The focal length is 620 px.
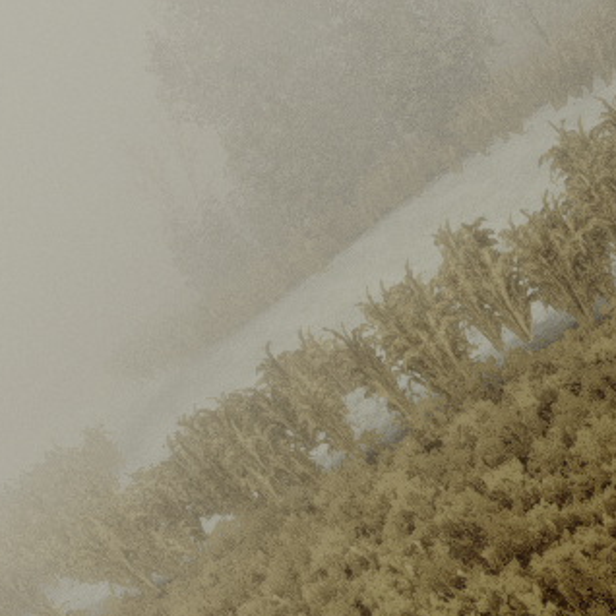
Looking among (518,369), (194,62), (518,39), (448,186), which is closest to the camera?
(518,369)

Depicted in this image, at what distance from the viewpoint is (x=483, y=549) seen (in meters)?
6.58

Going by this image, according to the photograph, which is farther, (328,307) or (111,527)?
(328,307)

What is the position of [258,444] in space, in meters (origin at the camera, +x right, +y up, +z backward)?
(-0.92, -2.67, -11.95)

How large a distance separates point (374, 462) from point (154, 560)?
5.22m

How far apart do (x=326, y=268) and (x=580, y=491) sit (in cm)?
2240

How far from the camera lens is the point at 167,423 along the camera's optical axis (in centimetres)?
2528

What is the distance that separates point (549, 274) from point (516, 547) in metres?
4.26

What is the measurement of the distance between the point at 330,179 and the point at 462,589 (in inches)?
995

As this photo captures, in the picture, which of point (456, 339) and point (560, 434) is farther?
point (456, 339)

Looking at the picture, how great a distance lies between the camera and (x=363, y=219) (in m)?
27.6

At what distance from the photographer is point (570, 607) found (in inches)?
201

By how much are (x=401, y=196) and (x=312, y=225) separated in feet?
13.7

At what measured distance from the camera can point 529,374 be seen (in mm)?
8389

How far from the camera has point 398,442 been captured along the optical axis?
1024 cm

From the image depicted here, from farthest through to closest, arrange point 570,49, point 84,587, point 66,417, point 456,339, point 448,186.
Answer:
point 66,417, point 448,186, point 570,49, point 84,587, point 456,339

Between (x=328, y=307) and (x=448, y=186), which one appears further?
(x=448, y=186)

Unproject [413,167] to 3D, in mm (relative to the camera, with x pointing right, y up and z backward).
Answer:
(4500, 5568, -26668)

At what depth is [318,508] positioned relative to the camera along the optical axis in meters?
9.88

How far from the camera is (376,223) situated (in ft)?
92.6

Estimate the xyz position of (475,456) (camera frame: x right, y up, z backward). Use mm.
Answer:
(2214, -1951, -7770)

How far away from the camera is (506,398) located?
8.73 metres
